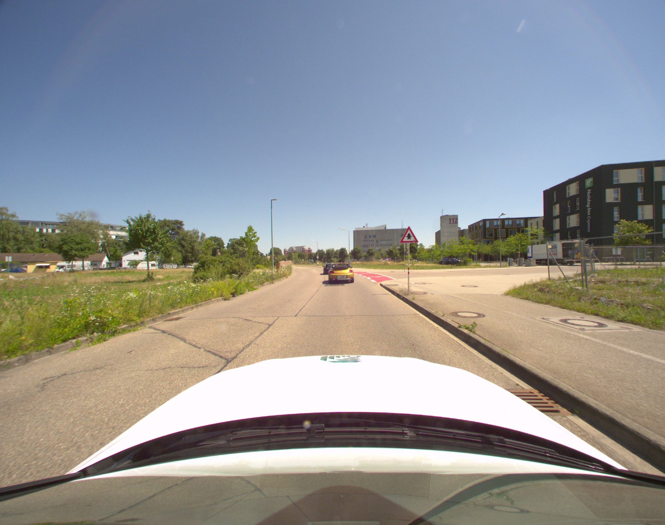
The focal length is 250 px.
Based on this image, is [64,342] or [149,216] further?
[149,216]

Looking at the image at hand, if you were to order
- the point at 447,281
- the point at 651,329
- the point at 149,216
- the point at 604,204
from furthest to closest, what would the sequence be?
the point at 604,204 > the point at 149,216 > the point at 447,281 > the point at 651,329

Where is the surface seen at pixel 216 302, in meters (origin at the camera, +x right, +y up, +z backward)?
(-5.04, -1.70, -10.39)

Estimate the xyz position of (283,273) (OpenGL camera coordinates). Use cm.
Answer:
(-563, -124, -2600)

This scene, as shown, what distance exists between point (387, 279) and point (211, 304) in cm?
1286

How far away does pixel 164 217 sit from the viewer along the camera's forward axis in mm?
20596

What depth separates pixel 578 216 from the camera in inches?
1849

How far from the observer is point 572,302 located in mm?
6697

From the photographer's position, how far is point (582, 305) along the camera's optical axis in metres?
6.19

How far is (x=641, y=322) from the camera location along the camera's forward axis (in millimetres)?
4817

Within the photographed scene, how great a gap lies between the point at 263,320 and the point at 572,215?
64.2 m

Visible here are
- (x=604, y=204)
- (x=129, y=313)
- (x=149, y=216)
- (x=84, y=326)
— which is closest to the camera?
(x=84, y=326)

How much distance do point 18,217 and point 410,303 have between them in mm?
117788

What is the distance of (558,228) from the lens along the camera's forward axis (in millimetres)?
52723

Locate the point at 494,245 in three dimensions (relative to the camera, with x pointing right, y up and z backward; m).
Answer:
(43.71, 4.12, -69.15)

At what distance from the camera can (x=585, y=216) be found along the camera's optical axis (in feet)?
148

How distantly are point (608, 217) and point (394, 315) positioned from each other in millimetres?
55758

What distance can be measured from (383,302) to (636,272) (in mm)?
20047

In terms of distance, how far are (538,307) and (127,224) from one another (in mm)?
23893

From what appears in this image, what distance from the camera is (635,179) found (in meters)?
40.4

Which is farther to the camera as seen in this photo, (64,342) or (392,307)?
(392,307)

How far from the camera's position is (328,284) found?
16.7 m

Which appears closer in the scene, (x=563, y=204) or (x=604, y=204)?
(x=604, y=204)
